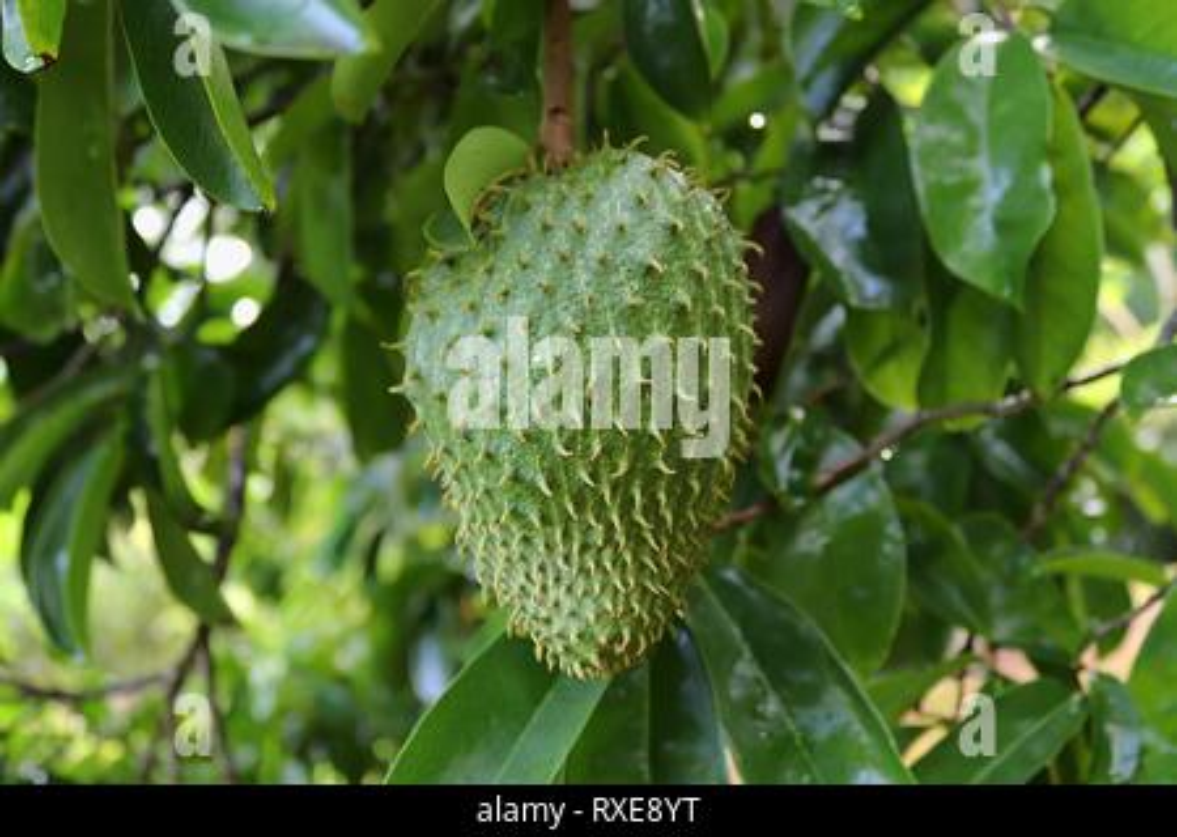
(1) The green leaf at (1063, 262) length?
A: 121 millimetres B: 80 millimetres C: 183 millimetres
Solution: A: 121 millimetres
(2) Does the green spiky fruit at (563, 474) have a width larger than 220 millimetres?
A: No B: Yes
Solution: A: No
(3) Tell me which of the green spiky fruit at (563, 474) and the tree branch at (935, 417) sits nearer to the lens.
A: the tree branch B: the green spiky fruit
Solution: B: the green spiky fruit
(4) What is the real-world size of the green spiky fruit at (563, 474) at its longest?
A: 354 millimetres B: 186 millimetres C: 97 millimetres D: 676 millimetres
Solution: B: 186 millimetres
